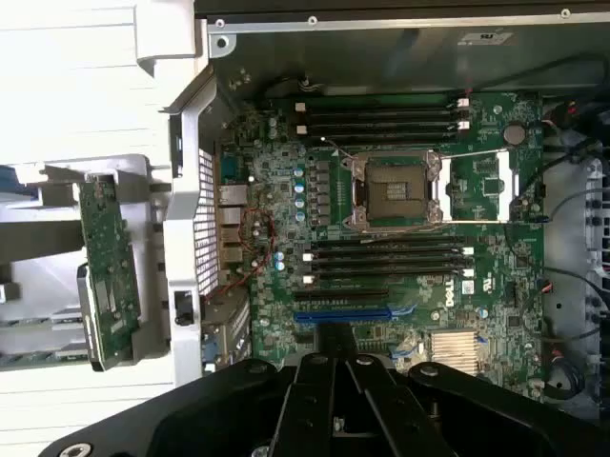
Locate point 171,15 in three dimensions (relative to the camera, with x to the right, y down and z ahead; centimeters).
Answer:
(-7.2, -11.8, 20.1)

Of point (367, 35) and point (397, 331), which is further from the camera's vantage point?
point (397, 331)

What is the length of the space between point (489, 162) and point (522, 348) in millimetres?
186

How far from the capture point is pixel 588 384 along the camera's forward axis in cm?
36.1

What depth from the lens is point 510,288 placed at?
362mm

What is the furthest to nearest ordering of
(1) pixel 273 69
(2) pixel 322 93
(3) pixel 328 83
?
(2) pixel 322 93
(3) pixel 328 83
(1) pixel 273 69

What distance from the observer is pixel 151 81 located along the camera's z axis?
1.246ft

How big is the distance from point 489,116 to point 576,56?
8.9 cm

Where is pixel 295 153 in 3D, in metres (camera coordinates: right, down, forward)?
(-0.008, -0.075, 0.357)

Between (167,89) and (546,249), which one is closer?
(167,89)

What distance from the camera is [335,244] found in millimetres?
359

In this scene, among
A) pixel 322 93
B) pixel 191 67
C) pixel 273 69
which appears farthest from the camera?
pixel 322 93

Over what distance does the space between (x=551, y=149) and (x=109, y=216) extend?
1.357 ft

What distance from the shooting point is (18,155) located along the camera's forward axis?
0.38 m

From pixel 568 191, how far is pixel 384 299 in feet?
0.67

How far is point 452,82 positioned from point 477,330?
23.4 cm

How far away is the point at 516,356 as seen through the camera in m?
0.36

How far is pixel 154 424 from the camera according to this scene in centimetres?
7.9

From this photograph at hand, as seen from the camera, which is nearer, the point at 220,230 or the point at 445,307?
the point at 220,230

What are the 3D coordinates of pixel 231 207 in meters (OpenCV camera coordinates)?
(-0.065, -0.023, 0.335)

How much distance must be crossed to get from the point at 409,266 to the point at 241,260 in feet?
0.52

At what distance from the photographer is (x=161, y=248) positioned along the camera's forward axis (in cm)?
38.4

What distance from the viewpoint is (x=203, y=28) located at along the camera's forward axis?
0.20 meters
